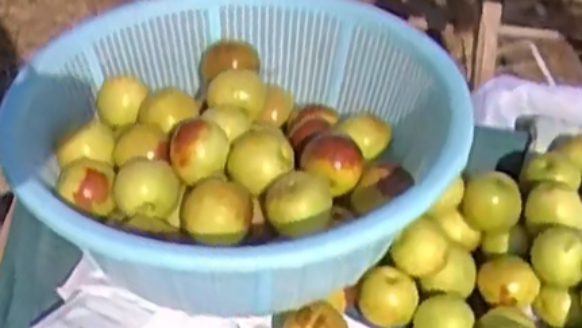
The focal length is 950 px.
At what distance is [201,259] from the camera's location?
0.45m

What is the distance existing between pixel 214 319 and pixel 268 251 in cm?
10.1

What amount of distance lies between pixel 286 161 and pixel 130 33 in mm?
157

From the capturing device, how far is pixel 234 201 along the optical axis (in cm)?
52.7

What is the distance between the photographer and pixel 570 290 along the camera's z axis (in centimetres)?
57.8

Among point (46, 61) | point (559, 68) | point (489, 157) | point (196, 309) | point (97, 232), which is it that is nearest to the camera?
point (97, 232)

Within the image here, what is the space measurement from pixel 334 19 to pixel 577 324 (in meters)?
0.24

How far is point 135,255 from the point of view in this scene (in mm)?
456

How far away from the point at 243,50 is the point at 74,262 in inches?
7.00

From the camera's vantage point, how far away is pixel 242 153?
553 millimetres

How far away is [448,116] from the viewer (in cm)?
53.7

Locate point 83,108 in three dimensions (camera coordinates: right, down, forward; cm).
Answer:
(-13.3, -3.5, 60.1)

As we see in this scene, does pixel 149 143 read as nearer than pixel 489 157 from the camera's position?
Yes

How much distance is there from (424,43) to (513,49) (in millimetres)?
769

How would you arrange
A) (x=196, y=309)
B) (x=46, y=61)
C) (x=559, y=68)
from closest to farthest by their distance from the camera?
(x=196, y=309)
(x=46, y=61)
(x=559, y=68)

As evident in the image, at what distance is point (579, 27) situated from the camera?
4.362ft

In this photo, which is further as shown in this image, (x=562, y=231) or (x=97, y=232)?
(x=562, y=231)

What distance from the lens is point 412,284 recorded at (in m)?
0.58

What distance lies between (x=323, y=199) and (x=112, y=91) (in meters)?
0.17

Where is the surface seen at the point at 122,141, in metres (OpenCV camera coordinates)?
(-0.103, -0.014, 0.573)

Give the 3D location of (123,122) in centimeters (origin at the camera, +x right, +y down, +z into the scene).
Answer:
(-11.0, -2.7, 61.5)

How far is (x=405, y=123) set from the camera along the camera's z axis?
22.89 inches

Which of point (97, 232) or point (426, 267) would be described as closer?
point (97, 232)
